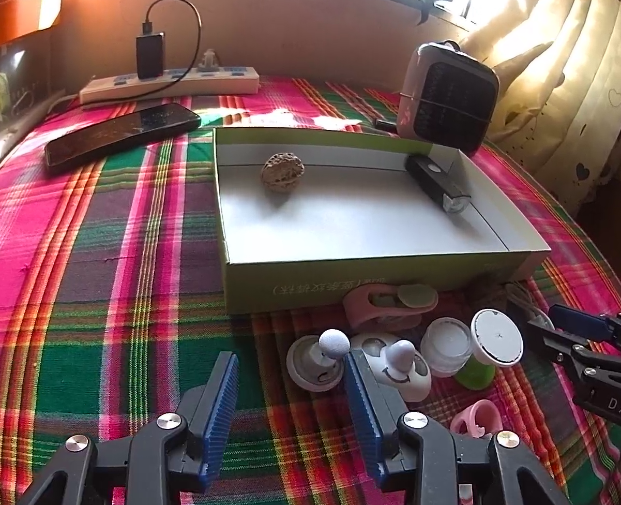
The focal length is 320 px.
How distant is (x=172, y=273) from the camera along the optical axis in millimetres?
162

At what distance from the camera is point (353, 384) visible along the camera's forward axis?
0.098 m

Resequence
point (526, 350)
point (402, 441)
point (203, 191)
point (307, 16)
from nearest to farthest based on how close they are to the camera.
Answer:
point (402, 441), point (526, 350), point (203, 191), point (307, 16)

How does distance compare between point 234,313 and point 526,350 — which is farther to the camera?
point 526,350

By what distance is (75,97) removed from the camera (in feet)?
1.083

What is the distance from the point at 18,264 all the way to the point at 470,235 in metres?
0.337

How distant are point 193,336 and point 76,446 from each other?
0.086 m

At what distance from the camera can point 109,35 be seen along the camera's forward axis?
0.378 metres

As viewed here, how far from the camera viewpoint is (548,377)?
0.519ft

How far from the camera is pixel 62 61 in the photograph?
0.368 m

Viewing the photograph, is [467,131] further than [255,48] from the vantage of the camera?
No

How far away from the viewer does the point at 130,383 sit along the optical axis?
115 millimetres

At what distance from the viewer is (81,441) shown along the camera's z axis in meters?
0.056

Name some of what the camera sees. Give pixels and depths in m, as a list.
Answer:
- white panda toy (399, 364): 0.124 m
- small jar (445, 343): 0.142 m
- green-stemmed white disc (494, 340): 0.133 m
- pink clip (476, 417): 0.119 m

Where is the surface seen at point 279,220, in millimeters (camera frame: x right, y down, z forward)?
(-20, -21, 207)

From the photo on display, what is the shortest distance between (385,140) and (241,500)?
0.275 metres

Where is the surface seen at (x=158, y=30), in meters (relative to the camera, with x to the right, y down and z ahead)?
(-0.250, -0.393, 0.407)

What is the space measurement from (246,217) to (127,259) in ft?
0.262
